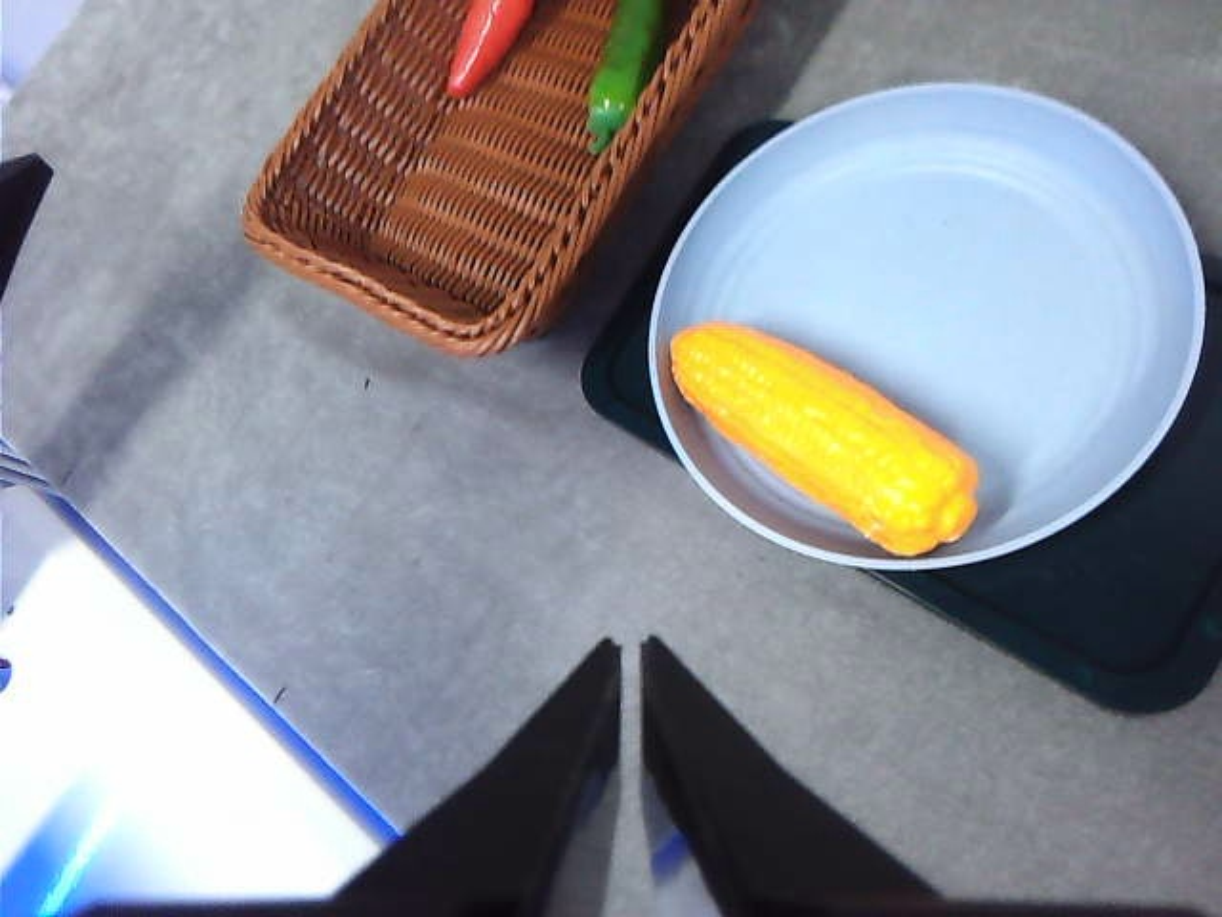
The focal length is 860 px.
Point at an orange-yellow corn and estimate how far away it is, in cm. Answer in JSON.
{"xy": [821, 432], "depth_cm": 30.6}
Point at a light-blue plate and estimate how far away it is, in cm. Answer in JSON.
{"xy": [993, 230], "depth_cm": 35.2}
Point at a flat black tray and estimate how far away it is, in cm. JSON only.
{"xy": [1070, 619], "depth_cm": 29.6}
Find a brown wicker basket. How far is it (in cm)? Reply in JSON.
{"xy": [411, 287], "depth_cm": 41.7}
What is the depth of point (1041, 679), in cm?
29.7
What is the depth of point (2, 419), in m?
0.557
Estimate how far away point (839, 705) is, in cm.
31.8
